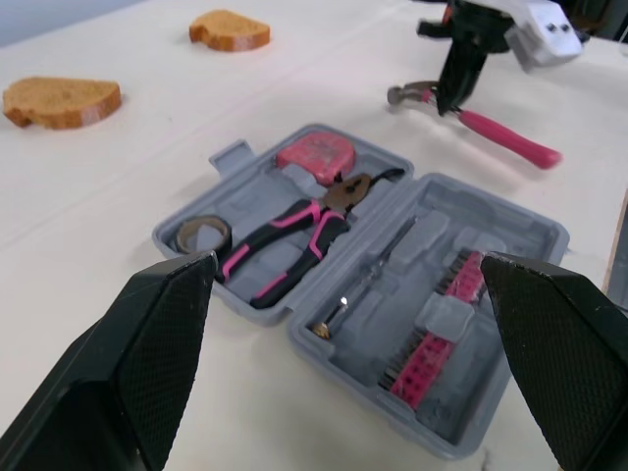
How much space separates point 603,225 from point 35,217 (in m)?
0.48

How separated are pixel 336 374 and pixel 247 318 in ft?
0.23

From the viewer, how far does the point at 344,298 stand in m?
0.26

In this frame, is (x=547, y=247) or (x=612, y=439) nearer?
(x=612, y=439)

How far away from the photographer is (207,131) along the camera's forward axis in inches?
16.15

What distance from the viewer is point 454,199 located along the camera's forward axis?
321 millimetres

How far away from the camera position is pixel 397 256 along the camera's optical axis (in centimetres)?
27.8

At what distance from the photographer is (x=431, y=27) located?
361 millimetres

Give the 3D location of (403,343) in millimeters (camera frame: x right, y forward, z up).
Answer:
(52, 238, -67)

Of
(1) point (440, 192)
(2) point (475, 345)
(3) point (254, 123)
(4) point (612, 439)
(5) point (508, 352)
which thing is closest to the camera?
(4) point (612, 439)

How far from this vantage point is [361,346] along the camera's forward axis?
0.24 m

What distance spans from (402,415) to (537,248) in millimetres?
172

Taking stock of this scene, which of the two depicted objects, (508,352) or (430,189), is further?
(430,189)

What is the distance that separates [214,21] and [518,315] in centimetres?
61.9

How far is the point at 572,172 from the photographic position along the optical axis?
36.9 cm

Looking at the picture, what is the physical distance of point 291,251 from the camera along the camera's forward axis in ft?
0.93

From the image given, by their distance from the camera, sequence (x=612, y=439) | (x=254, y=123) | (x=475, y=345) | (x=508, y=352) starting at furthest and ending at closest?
(x=254, y=123)
(x=475, y=345)
(x=508, y=352)
(x=612, y=439)

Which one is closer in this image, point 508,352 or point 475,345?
point 508,352

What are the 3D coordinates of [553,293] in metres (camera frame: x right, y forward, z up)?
(0.045, 0.073, -0.011)

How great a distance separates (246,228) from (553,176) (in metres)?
0.29

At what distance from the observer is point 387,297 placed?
10.22 inches

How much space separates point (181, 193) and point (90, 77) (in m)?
0.31

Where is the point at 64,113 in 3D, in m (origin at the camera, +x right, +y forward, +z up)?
(-0.278, 0.409, 0.132)
